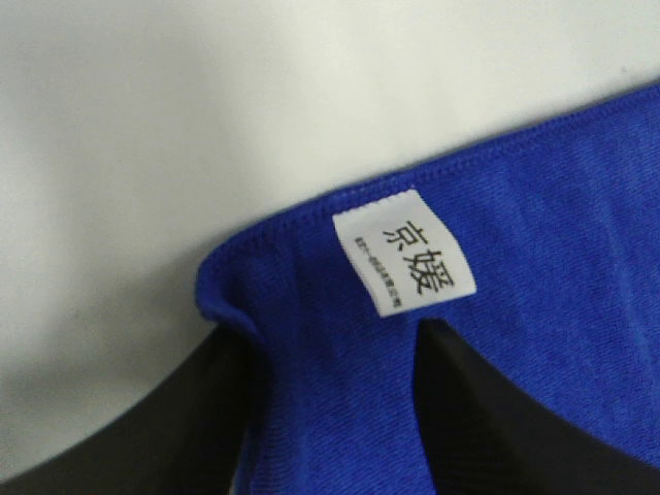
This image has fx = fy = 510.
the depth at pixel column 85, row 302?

It's 12 centimeters away.

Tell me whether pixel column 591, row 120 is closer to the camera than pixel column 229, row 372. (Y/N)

N

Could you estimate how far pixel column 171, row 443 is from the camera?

Close to 7 centimeters.

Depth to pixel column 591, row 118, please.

Maybe 16 centimeters.

